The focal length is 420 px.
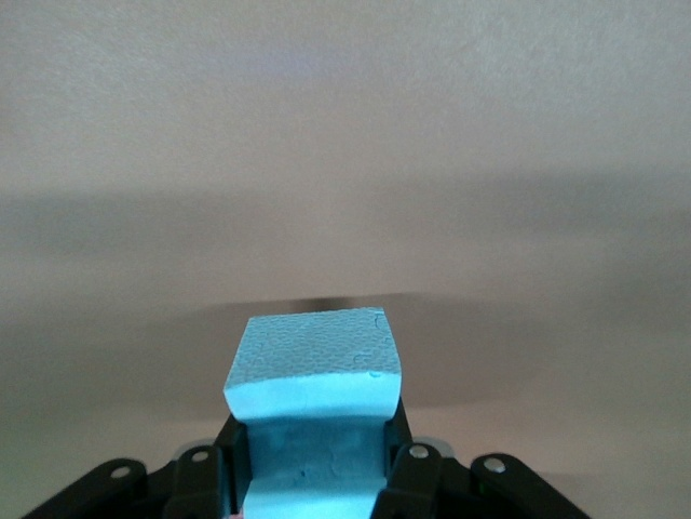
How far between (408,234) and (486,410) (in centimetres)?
12.2

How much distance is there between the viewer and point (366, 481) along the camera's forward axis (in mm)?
140

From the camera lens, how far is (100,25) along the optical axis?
17.8 centimetres

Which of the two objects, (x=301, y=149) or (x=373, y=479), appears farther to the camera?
(x=301, y=149)

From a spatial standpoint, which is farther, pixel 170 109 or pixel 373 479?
pixel 170 109

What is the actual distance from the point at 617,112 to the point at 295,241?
169mm

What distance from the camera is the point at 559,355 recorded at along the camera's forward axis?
0.792 ft

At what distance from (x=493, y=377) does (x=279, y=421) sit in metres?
0.15

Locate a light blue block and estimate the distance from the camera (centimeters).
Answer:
[313,361], 14.0 centimeters

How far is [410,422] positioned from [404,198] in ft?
0.44

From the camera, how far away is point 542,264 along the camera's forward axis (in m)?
0.22

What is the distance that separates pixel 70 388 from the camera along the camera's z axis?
23.5 centimetres

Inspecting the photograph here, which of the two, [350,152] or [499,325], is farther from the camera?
[499,325]

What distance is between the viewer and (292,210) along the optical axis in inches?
8.18

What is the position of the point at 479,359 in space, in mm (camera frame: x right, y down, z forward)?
(76, 56, 240)

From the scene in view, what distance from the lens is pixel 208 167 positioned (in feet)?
0.65

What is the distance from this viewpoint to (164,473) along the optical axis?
11.5cm

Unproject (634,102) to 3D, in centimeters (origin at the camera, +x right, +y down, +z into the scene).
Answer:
(13.7, -7.6, 19.8)
